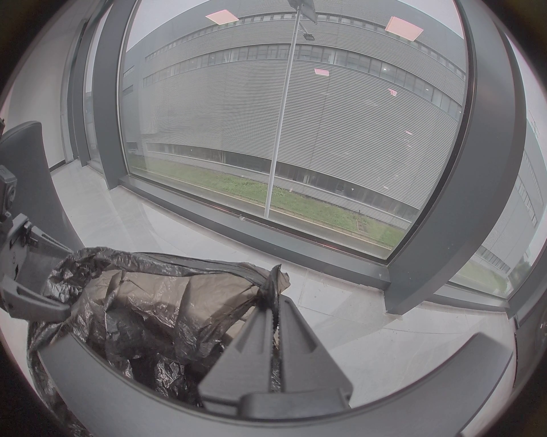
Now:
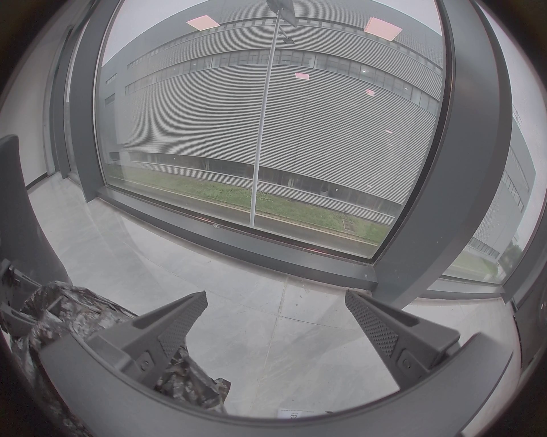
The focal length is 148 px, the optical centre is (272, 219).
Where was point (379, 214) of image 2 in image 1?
[394, 217]
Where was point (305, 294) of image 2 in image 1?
[323, 288]
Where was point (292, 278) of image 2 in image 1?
[311, 272]
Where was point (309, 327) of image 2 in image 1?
[326, 318]
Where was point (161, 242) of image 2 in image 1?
[188, 232]
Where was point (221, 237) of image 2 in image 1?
[247, 229]
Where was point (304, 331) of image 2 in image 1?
[321, 322]
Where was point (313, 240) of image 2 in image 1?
[333, 238]
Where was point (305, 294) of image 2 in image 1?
[323, 287]
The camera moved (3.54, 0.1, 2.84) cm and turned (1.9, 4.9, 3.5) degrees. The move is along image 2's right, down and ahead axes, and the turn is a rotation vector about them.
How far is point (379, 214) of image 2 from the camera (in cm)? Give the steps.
Match in image 1: (394, 217)
Lens distortion: too large to triangulate
Depth by eye ≈ 33.2 cm
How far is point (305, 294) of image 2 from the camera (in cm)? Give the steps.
Match in image 1: (323, 287)
Lens distortion: too large to triangulate
Depth by eye ≈ 34.5 cm
